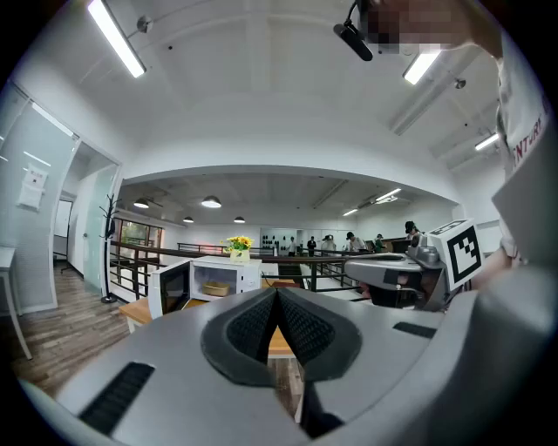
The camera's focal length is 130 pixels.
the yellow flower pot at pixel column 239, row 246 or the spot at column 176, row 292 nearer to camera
The spot at column 176, row 292

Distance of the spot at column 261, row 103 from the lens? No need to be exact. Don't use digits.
One hundred sixty centimetres

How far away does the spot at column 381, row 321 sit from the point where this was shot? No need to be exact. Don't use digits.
Four centimetres

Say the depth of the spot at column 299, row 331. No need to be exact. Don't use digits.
Seven centimetres

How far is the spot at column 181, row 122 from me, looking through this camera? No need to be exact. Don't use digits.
One hundred sixty centimetres

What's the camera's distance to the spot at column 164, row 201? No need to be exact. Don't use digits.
Three hundred ninety-one centimetres

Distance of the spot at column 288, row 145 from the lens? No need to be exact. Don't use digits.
One hundred fifty-six centimetres

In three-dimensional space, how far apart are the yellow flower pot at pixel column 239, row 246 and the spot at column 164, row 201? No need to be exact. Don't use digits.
Five hundred fourteen centimetres

